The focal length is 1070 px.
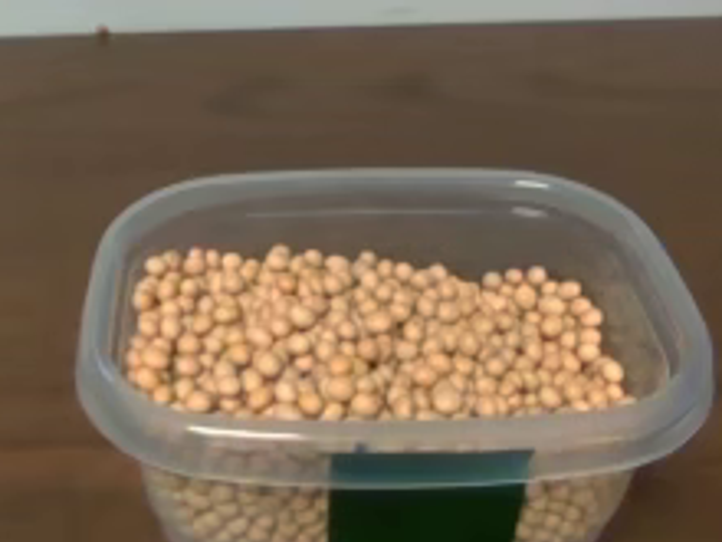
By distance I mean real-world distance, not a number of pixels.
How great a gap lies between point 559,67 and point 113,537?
376 mm

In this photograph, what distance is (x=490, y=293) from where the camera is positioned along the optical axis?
13.06 inches

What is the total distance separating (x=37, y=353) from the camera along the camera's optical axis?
0.37 m

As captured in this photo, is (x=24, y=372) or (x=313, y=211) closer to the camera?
(x=313, y=211)

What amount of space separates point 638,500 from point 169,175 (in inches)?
9.71

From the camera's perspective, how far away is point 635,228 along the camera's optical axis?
315mm

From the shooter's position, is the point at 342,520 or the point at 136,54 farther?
the point at 136,54

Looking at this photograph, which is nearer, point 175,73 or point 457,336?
point 457,336

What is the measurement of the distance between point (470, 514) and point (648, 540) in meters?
0.08

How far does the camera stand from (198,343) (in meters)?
0.29

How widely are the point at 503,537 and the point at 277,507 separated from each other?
5.9 cm

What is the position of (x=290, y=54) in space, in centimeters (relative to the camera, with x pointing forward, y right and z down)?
(58.6, -4.0, -12.0)

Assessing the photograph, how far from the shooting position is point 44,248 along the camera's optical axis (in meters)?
0.43

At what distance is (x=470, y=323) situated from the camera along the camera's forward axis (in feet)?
1.05

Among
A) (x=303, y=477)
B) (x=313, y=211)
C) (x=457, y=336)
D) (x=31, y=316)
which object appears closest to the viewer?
(x=303, y=477)

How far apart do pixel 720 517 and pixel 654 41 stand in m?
0.35

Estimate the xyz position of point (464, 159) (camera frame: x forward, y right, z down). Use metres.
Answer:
(0.499, 0.046, -0.052)

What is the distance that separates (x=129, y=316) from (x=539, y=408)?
11.3 cm

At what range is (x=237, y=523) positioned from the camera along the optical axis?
0.28 meters

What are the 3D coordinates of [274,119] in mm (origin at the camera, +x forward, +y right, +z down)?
(523, -44, -75)

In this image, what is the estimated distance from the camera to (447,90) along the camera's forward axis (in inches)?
21.90

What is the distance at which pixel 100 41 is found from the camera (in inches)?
23.30

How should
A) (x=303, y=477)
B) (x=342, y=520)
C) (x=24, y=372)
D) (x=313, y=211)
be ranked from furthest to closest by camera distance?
(x=24, y=372), (x=313, y=211), (x=342, y=520), (x=303, y=477)
